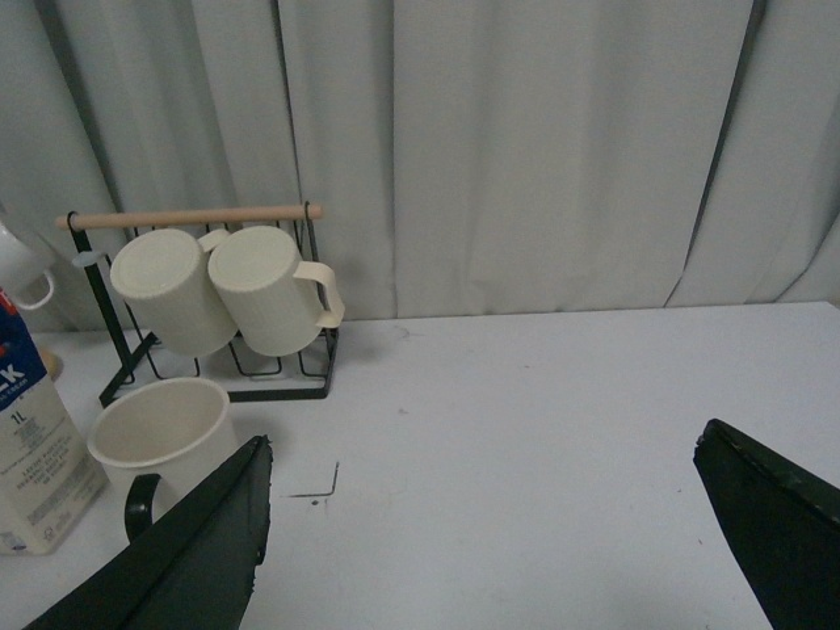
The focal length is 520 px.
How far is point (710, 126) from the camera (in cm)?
51.0
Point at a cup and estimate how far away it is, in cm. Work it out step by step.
Pixel: (264, 282)
Opposite edges: (245, 228), (309, 343)
Apparent size = √((309 − 245)² + (343 − 228)²) = 132 px
Actual size ≈ 11.6 cm
Distance = focal length × actual size / apparent size = 520 × 11.6 / 132 = 45.7 cm
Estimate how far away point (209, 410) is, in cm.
40.3
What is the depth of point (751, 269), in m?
0.617
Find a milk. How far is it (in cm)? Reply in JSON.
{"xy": [50, 478], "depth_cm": 35.4}
